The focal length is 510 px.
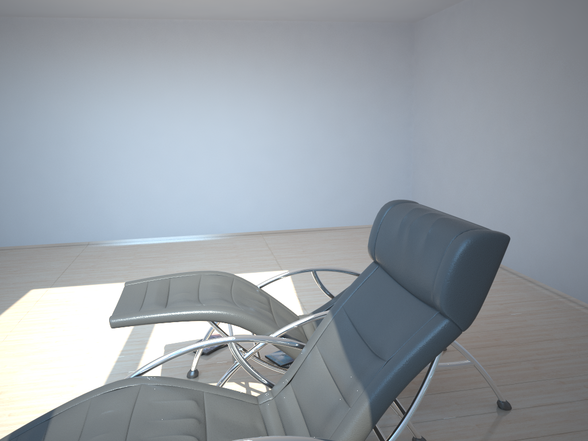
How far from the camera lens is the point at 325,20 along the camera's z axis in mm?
6929

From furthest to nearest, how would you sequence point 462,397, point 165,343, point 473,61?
point 473,61 → point 165,343 → point 462,397

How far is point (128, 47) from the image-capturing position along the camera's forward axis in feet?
21.7

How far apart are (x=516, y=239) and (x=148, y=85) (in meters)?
4.89

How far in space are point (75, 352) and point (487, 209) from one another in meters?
4.38

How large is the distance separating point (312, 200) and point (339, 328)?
17.6 ft

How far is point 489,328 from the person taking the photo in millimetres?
3928

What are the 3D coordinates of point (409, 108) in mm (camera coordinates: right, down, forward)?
(1687, -1645, 7461)

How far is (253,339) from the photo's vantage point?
7.41 feet

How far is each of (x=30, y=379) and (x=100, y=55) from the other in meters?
4.62

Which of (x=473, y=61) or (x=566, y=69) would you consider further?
(x=473, y=61)

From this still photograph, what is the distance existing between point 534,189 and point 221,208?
13.4 ft

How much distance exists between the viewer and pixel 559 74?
14.6 ft

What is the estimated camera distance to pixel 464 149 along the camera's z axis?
610 cm

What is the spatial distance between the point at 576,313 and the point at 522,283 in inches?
30.8

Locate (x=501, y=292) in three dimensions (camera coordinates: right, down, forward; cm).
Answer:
(192, 67, 472)

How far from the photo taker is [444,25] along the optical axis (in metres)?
6.41

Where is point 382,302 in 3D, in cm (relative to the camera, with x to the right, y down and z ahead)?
(35, 32, 201)

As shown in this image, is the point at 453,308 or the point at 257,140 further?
the point at 257,140

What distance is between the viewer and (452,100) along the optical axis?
6319 millimetres

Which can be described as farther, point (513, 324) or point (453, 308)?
point (513, 324)

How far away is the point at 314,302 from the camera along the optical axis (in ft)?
15.0

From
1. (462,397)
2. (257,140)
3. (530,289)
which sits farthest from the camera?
(257,140)
